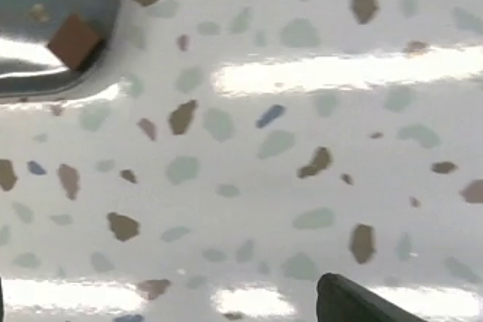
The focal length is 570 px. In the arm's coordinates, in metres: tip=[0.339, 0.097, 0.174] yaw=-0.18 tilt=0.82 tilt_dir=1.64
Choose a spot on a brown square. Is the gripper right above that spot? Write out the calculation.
Brown square: pixel (76, 39)
Going straight down, the gripper lands at: (239, 226)
Offset right in the image ≈ -0.081 m
Offset up in the image ≈ 0.096 m
Image right, in the arm's axes = (cos(yaw), sin(yaw)) = (cos(-0.18), sin(-0.18)) = (0.984, -0.179)
Image up, in the arm's axes = (-sin(yaw), cos(yaw)) = (0.179, 0.984)
Move = offset right * image right + offset up * image up = -0.081 * (0.984, -0.179) + 0.096 * (0.179, 0.984) = (-0.063, 0.109) m
Goal = tip + move = (0.339, 0.097) + (-0.063, 0.109) = (0.276, 0.206) m
Distance to move = sqrt((-0.063)^2 + 0.109^2) = 0.126 m
Lined up (within 0.02 m)? 0.126 >= 0.02, so no
